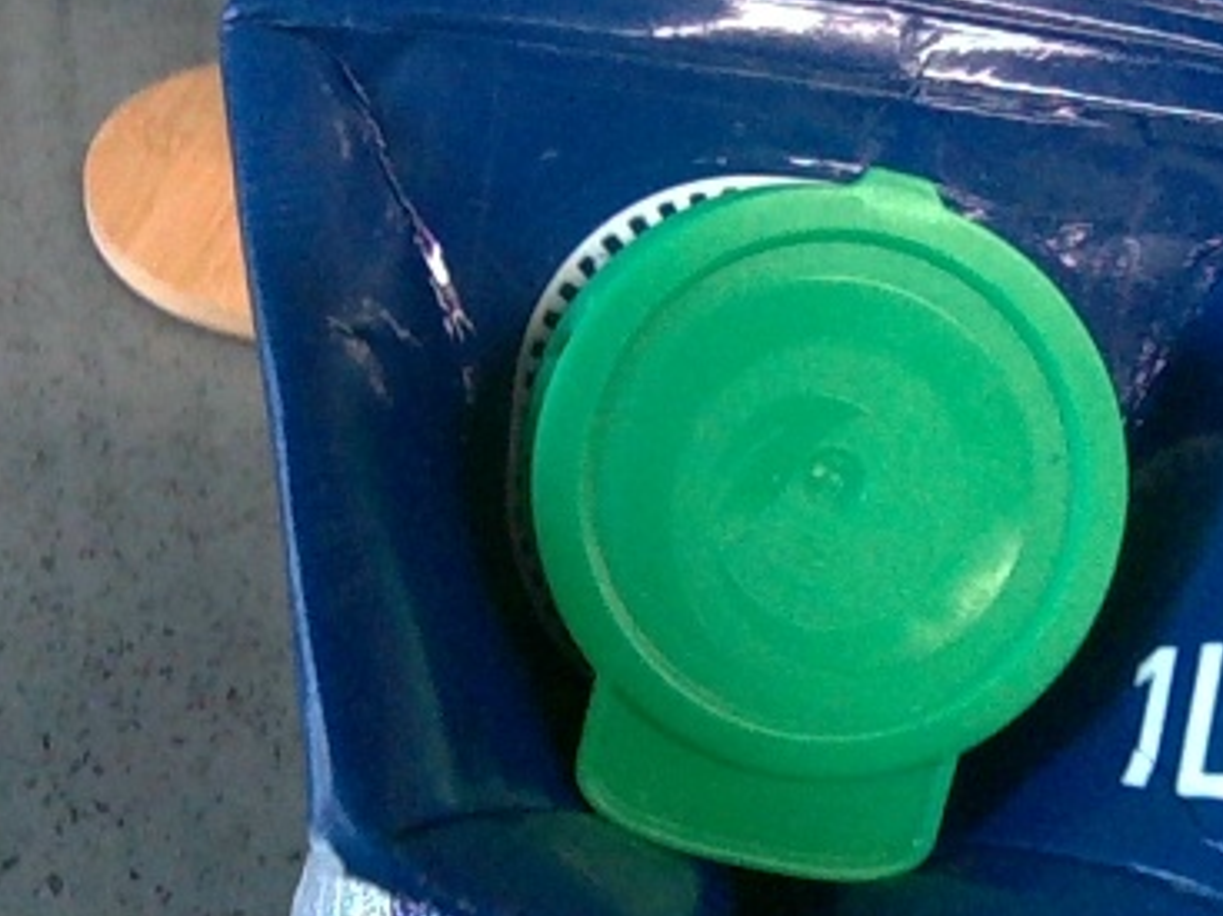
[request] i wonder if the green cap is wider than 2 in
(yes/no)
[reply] no
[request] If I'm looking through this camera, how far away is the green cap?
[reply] 2.8 in
